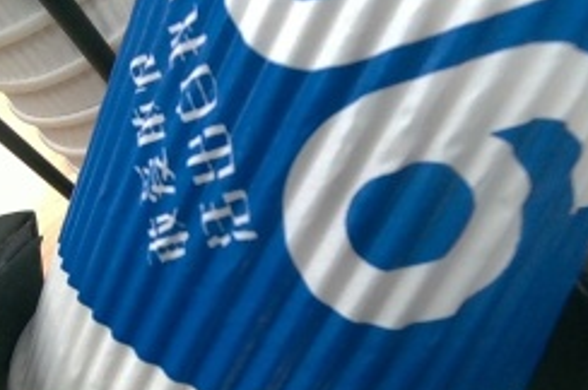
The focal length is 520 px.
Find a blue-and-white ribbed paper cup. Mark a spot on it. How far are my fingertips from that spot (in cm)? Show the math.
Where the fingertips would meet: pixel (271, 278), depth ≈ 11.2 cm
Blue-and-white ribbed paper cup: pixel (374, 116), depth ≈ 4.8 cm
Forward = object depth − fingertip depth = 4.8 − 11.2 = -6.4 cm
Right of the fingertips ≈ 0.3 cm
Down from the fingertips ≈ -1.9 cm
Straight-line distance = √(forward² + right² + down²) = √((-6.4)² + 0.3² + (-1.9)²) = 6.7 cm
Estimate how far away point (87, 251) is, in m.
0.066
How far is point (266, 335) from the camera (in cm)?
5.5
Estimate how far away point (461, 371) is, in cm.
5.6
